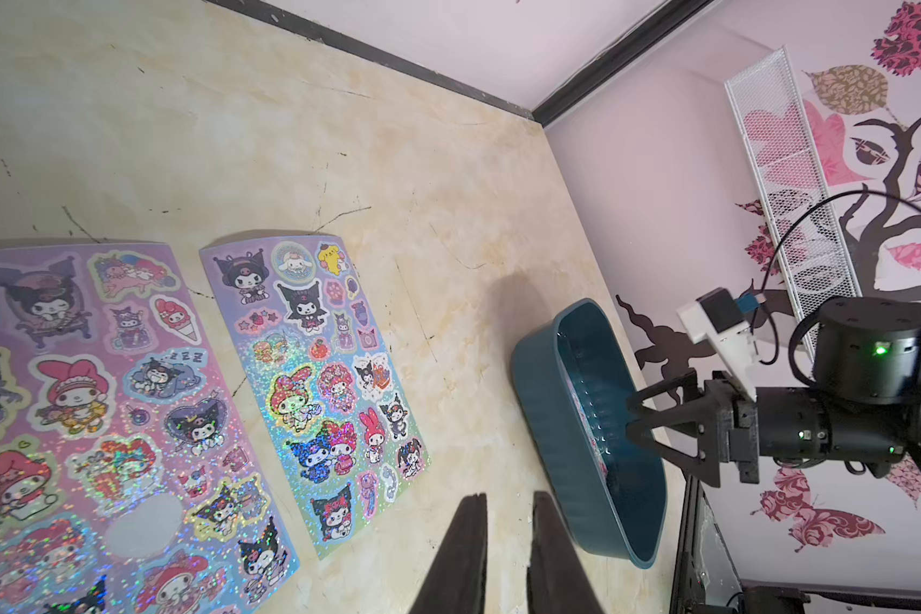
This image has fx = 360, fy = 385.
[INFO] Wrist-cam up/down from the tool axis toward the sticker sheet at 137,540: Down
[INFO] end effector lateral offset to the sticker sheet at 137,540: Left: 15 cm
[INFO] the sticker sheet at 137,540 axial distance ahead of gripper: 3 cm
